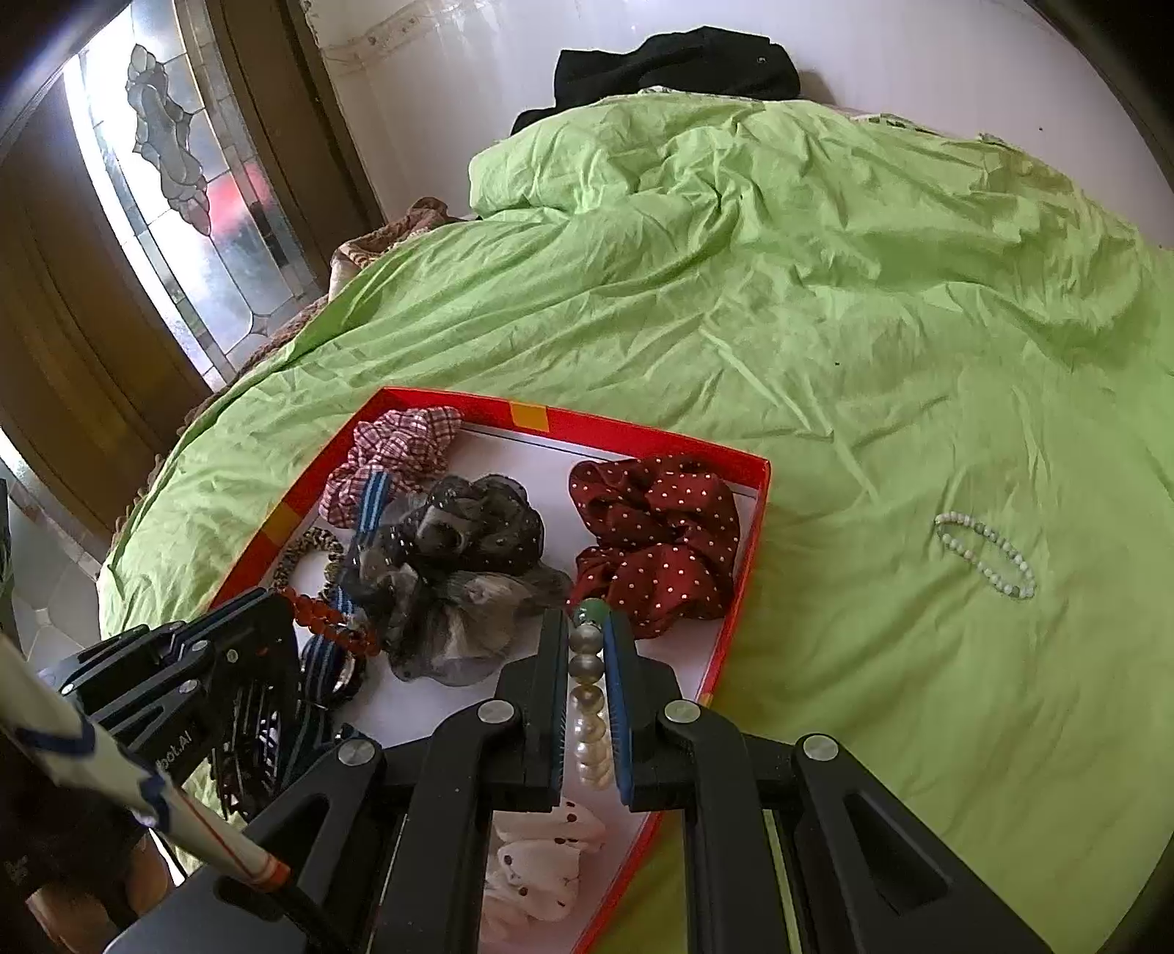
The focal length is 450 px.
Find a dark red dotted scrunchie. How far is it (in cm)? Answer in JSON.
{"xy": [662, 518], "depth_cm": 18.8}
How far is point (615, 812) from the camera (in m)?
0.140
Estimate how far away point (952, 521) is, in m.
0.185
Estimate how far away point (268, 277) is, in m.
0.724
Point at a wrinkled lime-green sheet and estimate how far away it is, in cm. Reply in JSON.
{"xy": [915, 319], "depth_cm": 26.4}
